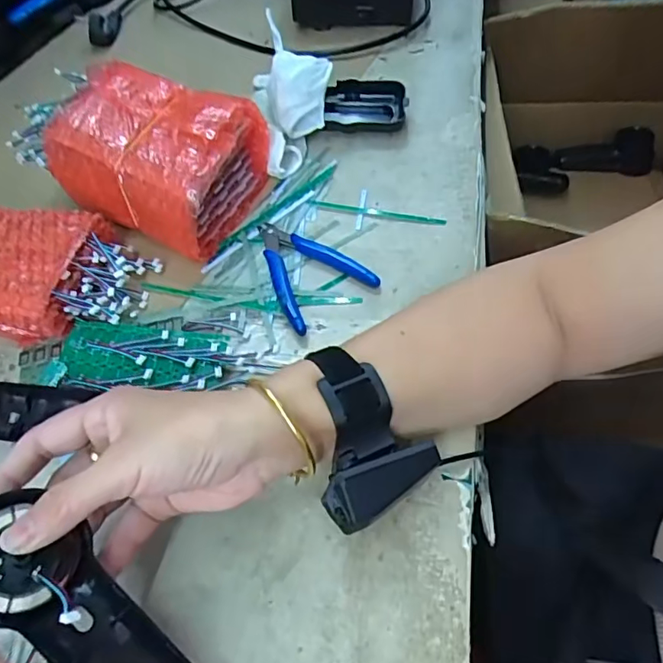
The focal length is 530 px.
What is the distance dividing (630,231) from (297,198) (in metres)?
0.279

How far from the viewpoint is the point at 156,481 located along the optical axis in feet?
0.860

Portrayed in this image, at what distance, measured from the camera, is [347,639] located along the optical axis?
30.0cm

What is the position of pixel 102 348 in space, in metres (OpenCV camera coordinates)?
(-0.173, 0.013, 0.403)

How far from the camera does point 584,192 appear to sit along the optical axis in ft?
3.015

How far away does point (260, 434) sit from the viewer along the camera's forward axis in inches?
10.86

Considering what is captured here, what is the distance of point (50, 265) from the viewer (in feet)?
1.347

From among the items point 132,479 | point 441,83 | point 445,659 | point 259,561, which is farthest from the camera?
point 441,83

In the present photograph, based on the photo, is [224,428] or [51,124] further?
[51,124]

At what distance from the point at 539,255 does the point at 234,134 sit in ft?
0.848

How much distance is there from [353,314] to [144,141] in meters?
0.215

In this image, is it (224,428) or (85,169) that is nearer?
(224,428)

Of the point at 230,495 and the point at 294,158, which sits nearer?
the point at 230,495

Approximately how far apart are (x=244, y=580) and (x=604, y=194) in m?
0.887

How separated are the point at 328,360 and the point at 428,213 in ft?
0.712

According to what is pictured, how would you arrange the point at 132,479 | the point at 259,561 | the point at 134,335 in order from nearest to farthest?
the point at 132,479 → the point at 259,561 → the point at 134,335

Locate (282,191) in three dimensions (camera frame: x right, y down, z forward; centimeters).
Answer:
(-4.6, -13.2, 50.1)

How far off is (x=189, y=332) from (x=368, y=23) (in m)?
0.462

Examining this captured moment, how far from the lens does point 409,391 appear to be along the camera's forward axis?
12.19 inches

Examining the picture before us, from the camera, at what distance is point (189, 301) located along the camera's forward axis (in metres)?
0.437

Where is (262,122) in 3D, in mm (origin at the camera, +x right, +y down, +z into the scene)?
(-60, -183, 466)

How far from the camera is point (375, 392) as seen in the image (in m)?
0.300

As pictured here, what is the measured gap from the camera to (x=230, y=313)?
42.6 centimetres
